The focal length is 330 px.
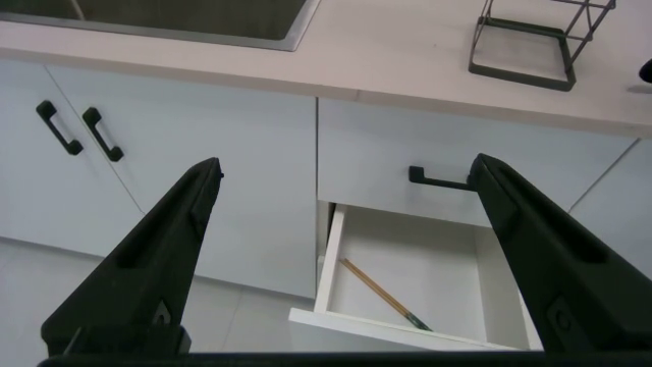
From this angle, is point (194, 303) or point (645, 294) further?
point (194, 303)

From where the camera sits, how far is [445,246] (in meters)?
0.663

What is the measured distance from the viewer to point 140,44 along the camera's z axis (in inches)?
15.96

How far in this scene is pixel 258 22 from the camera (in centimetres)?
43.8

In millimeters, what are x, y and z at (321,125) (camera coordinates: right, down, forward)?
(-5, -77, 417)

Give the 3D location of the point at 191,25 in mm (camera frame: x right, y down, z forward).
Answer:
(-176, -212, 431)

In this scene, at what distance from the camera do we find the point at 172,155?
510 millimetres

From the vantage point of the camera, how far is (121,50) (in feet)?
1.305

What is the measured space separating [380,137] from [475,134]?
0.361 feet

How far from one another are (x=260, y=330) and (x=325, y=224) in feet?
1.540

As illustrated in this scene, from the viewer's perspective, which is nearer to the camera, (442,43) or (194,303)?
(442,43)

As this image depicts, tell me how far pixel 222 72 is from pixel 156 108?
0.134 meters

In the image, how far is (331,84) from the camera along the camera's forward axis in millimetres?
365

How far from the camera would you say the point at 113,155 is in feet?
1.707

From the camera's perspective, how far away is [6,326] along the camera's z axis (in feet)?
2.875

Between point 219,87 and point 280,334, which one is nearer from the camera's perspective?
point 219,87

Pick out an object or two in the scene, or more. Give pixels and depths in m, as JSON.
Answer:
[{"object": "drawer", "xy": [325, 270], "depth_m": 0.489}]

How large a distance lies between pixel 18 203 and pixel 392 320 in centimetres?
83.5
